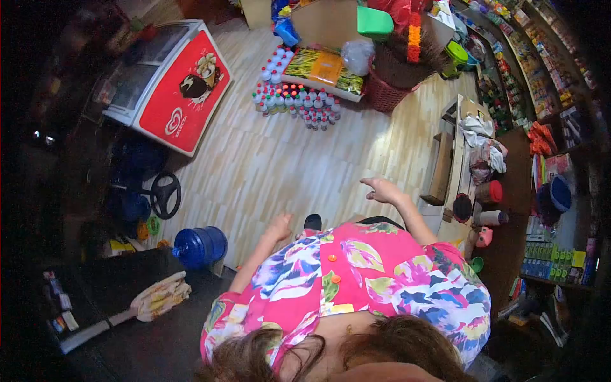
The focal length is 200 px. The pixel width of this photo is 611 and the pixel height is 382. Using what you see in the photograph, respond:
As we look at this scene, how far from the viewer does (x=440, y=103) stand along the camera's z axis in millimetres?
1417

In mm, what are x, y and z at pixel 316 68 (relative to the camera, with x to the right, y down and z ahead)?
(4, -863, 1195)

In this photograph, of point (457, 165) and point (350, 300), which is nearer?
point (350, 300)

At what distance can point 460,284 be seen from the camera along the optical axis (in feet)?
0.61

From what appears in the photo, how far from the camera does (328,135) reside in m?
1.38

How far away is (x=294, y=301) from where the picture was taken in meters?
0.22

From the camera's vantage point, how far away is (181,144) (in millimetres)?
1111

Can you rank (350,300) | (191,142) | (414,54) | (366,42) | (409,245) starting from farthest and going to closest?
(191,142)
(366,42)
(414,54)
(409,245)
(350,300)

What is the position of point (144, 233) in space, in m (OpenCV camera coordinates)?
(-1.573, 0.399, 1.230)

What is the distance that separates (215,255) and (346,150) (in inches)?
46.70

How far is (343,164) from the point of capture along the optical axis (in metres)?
1.36

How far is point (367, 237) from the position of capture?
1.011ft

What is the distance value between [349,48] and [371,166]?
86.2 centimetres

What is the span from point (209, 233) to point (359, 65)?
1498 mm

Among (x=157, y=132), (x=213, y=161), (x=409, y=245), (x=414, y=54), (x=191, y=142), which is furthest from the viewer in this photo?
(x=213, y=161)

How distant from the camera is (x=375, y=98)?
128.4 centimetres

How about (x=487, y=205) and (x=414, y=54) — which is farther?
(x=487, y=205)

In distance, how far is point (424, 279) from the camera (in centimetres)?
20.9

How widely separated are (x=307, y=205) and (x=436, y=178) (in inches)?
37.84

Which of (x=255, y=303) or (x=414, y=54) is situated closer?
(x=255, y=303)

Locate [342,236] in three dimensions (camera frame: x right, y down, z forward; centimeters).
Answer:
(4.3, 7.7, 31.8)

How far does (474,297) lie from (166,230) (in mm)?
1901

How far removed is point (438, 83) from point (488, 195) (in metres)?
1.19
